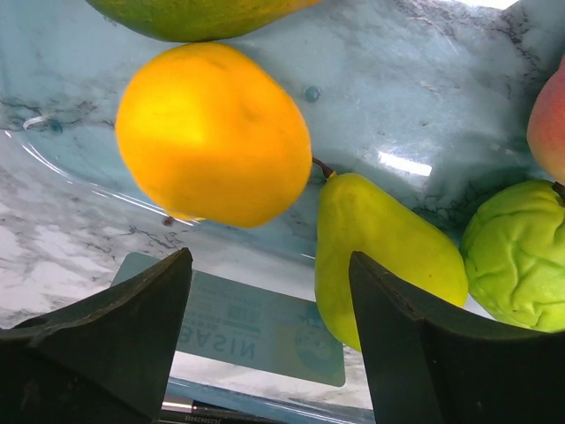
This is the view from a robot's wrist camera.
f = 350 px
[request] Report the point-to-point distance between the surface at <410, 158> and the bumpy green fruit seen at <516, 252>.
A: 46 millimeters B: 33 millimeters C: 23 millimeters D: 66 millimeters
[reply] D
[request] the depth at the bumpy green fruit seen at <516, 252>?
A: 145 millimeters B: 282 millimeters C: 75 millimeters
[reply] A
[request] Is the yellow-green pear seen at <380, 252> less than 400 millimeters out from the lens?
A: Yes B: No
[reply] A
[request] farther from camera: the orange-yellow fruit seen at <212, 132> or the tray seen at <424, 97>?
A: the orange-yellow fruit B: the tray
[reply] B
